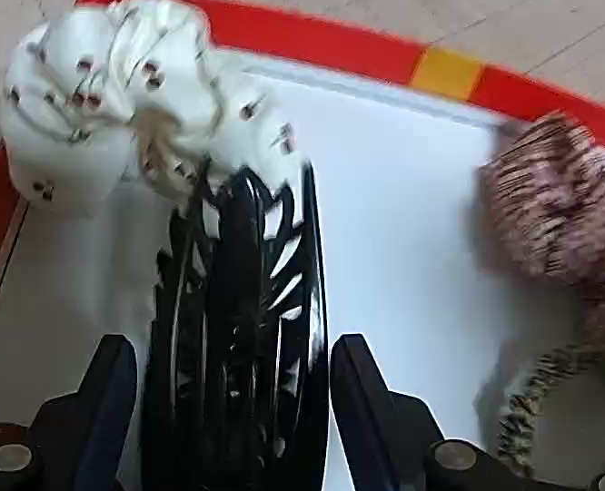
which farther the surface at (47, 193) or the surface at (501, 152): The surface at (501, 152).
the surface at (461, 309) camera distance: 18 centimeters.
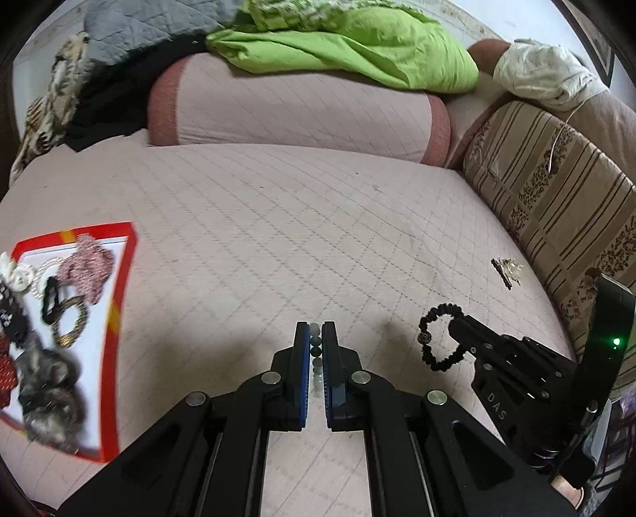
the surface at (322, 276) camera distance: 28 centimeters.
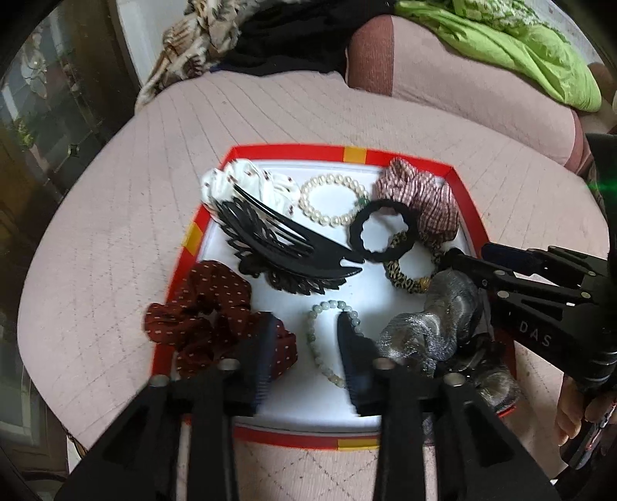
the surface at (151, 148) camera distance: 31 centimeters.
